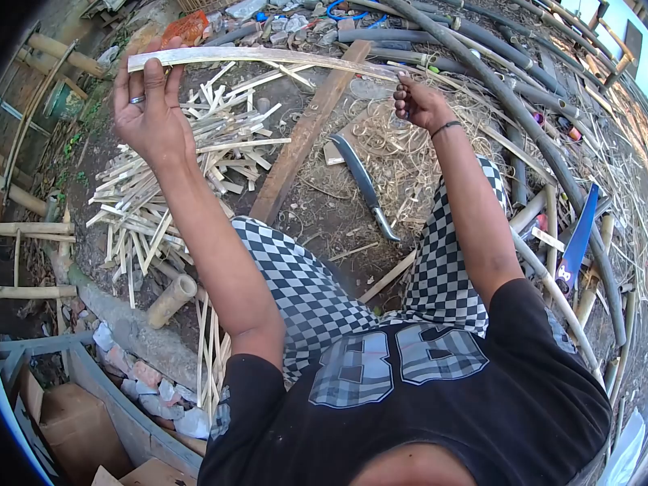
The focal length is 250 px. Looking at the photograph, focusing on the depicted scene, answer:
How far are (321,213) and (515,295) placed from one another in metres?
0.599

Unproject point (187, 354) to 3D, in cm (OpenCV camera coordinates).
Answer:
(-46.9, 37.6, 69.2)

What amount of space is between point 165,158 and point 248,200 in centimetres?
60.2

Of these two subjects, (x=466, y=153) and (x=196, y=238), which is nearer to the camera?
(x=196, y=238)

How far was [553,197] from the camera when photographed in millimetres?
598

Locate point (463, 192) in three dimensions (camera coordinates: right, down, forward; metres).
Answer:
(0.206, -0.075, 0.324)

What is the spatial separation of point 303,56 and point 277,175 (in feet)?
1.593

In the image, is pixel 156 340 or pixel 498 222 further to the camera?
pixel 156 340

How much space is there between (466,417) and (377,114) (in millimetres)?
827

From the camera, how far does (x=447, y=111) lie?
0.335 metres

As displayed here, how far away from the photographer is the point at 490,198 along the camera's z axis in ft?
0.975

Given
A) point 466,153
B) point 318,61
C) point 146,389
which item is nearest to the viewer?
point 318,61

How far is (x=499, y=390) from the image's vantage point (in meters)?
0.152

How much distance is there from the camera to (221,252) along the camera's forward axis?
0.272 metres

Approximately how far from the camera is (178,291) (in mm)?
660

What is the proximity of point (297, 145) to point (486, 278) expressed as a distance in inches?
25.34

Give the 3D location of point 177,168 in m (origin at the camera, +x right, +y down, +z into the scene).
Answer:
(-0.150, -0.074, 0.213)

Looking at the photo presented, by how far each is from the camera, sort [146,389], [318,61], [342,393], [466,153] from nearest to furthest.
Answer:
[342,393], [318,61], [466,153], [146,389]

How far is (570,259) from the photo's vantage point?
57.3cm

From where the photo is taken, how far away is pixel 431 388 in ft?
0.639

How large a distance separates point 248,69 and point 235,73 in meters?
0.066

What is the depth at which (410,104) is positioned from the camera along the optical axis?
0.404 metres
